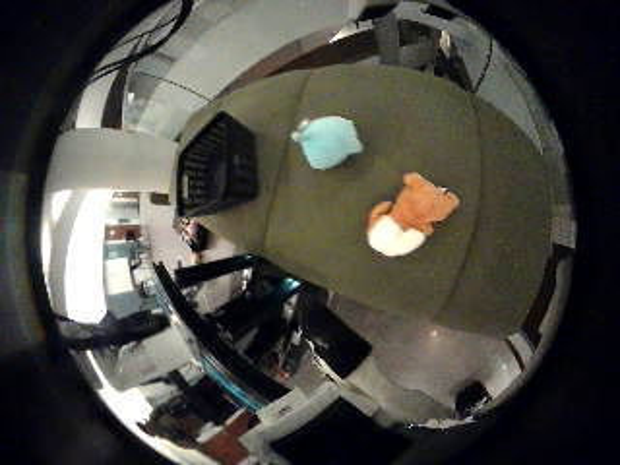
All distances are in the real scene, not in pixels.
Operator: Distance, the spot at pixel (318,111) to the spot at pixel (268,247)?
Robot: 458 millimetres
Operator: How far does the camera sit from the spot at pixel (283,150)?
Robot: 418 millimetres
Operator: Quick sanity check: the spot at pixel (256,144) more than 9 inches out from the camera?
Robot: Yes
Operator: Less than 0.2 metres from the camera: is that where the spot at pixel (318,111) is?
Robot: No
